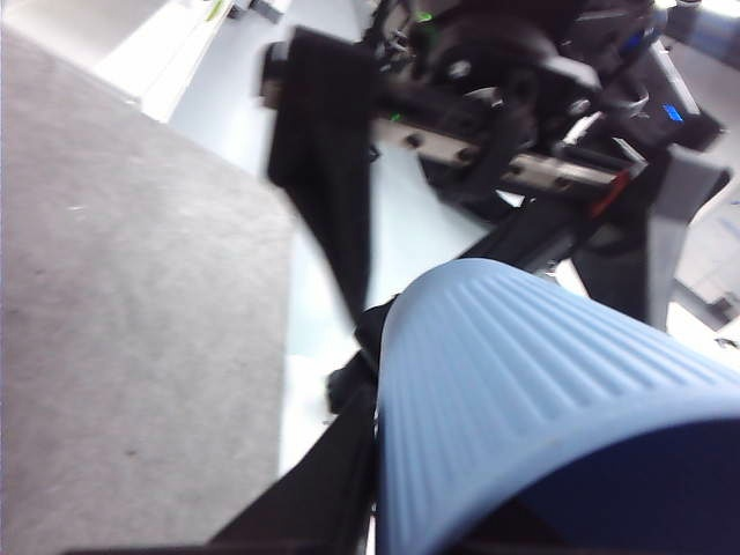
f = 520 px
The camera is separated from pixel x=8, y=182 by 51.5 centimeters.
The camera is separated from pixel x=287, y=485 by 8.1 centimeters.
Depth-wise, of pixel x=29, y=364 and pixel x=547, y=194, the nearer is pixel x=547, y=194.
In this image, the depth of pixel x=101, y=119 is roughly 69.1 centimeters.
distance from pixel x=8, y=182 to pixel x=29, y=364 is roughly 21.9 centimeters
